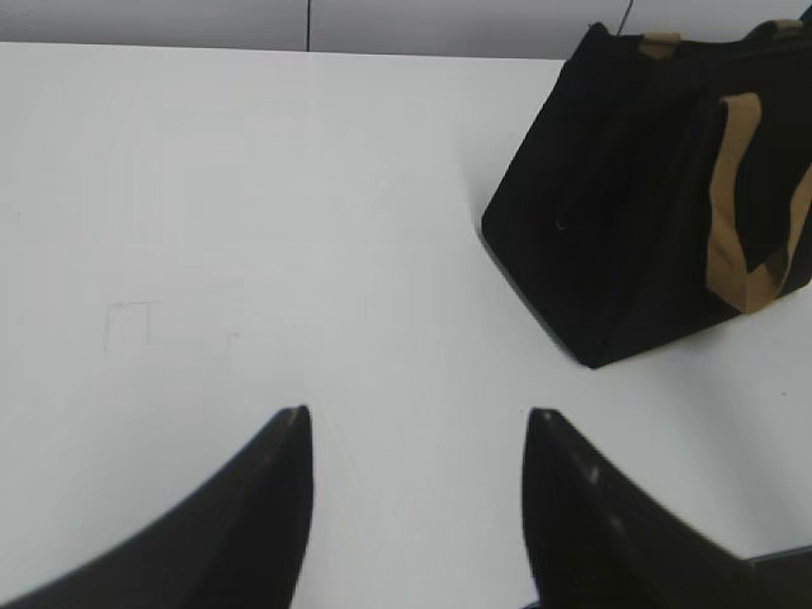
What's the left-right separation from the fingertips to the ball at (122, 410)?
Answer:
This image doesn't seem to have a ball in it.
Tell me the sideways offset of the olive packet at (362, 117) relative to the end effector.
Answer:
I don't see an olive packet.
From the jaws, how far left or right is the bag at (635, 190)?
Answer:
0.127m right
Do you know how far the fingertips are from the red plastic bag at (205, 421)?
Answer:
This image doesn't seem to have a red plastic bag in it.
